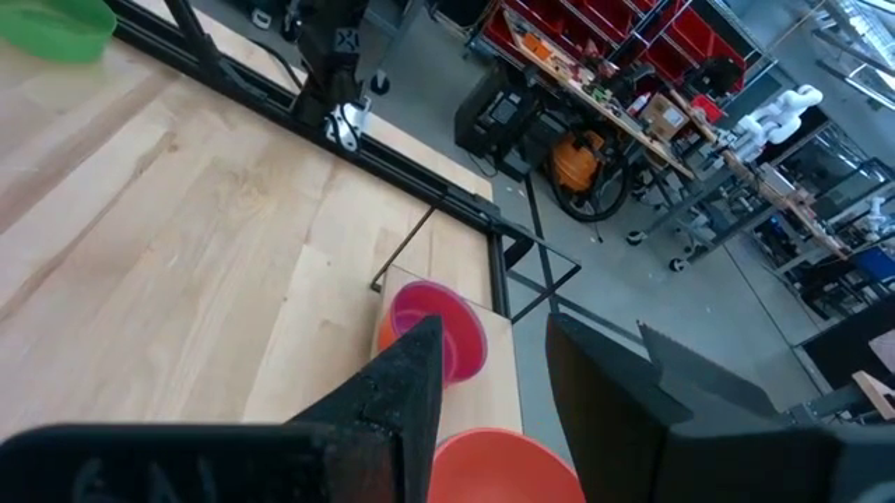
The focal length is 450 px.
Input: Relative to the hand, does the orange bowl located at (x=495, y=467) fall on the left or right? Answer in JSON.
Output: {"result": "right"}
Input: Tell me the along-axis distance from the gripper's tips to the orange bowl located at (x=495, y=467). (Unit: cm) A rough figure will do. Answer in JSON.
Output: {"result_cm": 17}
